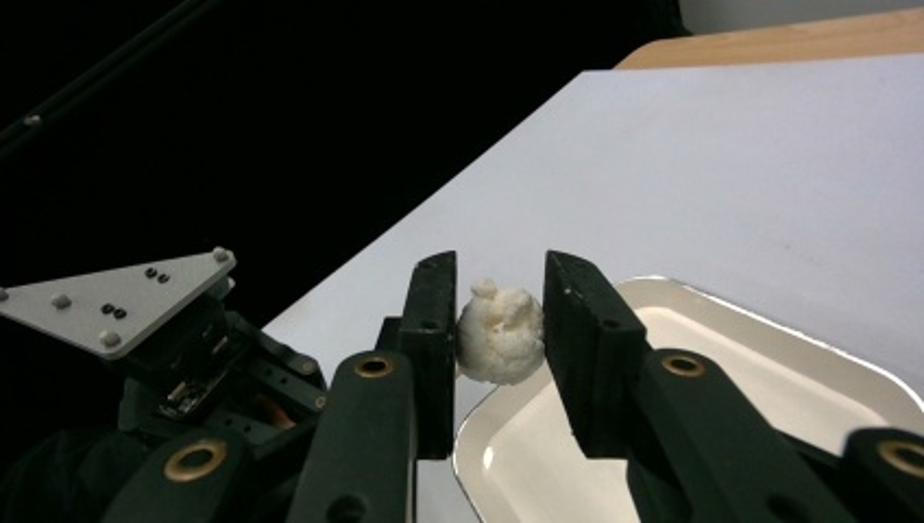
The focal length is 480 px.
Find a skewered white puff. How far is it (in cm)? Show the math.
Pixel: (502, 347)
Opposite edges: (501, 288), (501, 384)
Apparent span = 384 - 288 = 96 px
Real span ≈ 1.8 cm
Distance from the camera = focal length · real span / apparent span = 480 · 1.8 / 96 = 9.0 cm
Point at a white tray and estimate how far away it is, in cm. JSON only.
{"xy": [820, 393], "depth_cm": 18.4}
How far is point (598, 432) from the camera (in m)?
0.076
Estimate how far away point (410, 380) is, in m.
0.066
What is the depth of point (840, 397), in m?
0.179
